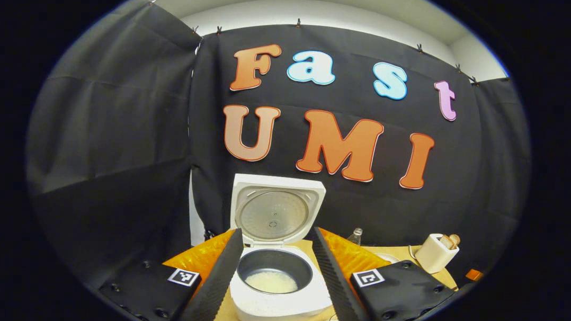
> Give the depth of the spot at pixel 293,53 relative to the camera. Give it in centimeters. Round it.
The camera is 71 cm from the spot at pixel 293,53.
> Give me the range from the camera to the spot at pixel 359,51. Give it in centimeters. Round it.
Approximately 63 cm.
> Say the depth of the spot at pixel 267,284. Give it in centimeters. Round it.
40 cm.
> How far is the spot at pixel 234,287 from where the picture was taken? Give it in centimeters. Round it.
About 27 cm.
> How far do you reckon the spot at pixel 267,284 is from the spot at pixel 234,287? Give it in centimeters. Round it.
It's about 18 cm.
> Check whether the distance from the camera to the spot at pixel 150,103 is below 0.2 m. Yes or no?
no
